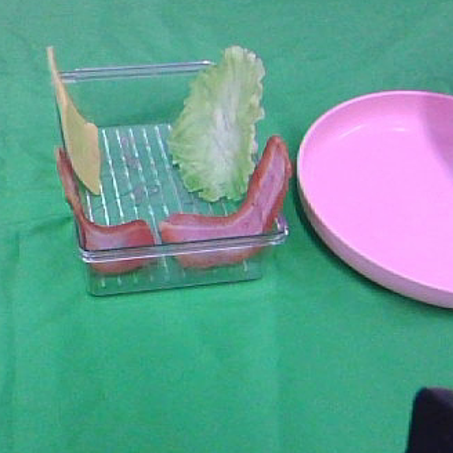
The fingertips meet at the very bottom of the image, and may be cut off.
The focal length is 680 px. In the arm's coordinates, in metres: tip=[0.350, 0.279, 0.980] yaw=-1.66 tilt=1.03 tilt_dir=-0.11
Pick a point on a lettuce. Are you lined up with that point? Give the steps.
Lettuce: at (211, 142)
Going straight down, the gripper lands: below the image
Error right in the image ≈ 0.068 m
Error up in the image ≈ 0.325 m
Image right, in the arm's axes = (cos(yaw), sin(yaw)) = (cos(-1.66), sin(-1.66)) = (-0.089, -0.996)
Image up, in the arm's axes = (-sin(yaw), cos(yaw)) = (0.996, -0.089)
Move = error right × image right + error up × image up = 0.068 × (-0.089, -0.996) + 0.325 × (0.996, -0.089) = (0.318, -0.097) m
Goal = tip + move = (0.350, 0.279) + (0.318, -0.097) = (0.668, 0.182) m
Distance to move = √(0.318² + (-0.097)²) = 0.332 m
Lined up (within 0.02 m)? 0.332 ≥ 0.02, so no
